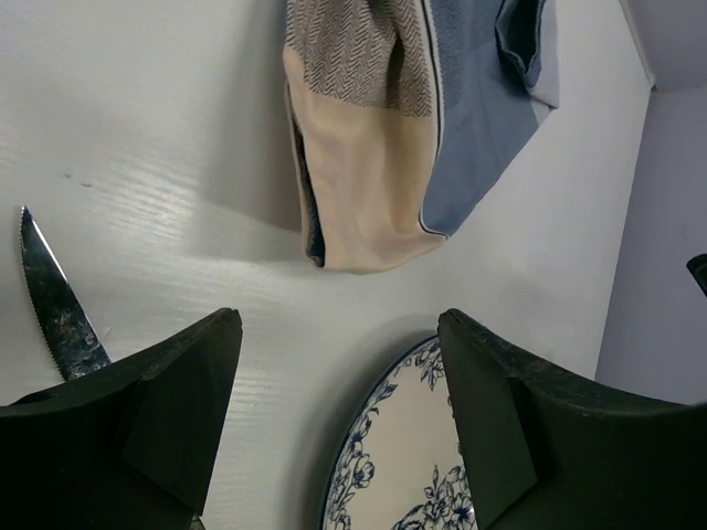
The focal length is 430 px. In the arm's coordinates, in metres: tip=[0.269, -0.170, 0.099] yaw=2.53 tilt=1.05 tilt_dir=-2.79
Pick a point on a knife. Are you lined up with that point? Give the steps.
Knife: at (77, 350)
Where the gripper would land if lowered vertically: (220, 293)
Error right in the image ≈ -0.062 m
Error up in the image ≈ -0.016 m
Image right, in the arm's axes = (cos(yaw), sin(yaw)) = (cos(2.53), sin(2.53)) = (-0.819, 0.574)
Image up, in the arm's axes = (-sin(yaw), cos(yaw)) = (-0.574, -0.819)
Move = error right × image right + error up × image up = -0.062 × (-0.819, 0.574) + (-0.016) × (-0.574, -0.819) = (0.060, -0.022) m
New position = tip + move = (0.269, -0.170) + (0.060, -0.022) = (0.329, -0.192) m
Length of the move = √(0.060² + (-0.022)²) = 0.064 m
Lined up (within 0.02 m)? 0.064 ≥ 0.02, so no
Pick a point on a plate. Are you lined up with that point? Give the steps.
Plate: at (399, 475)
Where the gripper would land if lowered vertically: (220, 293)
Error right in the image ≈ 0.139 m
Error up in the image ≈ -0.153 m
Image right, in the arm's axes = (cos(yaw), sin(yaw)) = (cos(2.53), sin(2.53)) = (-0.819, 0.574)
Image up, in the arm's axes = (-sin(yaw), cos(yaw)) = (-0.574, -0.819)
Move = error right × image right + error up × image up = 0.139 × (-0.819, 0.574) + (-0.153) × (-0.574, -0.819) = (-0.026, 0.205) m
New position = tip + move = (0.269, -0.170) + (-0.026, 0.205) = (0.243, 0.035) m
Length of the move = √((-0.026)² + 0.205²) = 0.207 m
Lined up (within 0.02 m)? 0.207 ≥ 0.02, so no
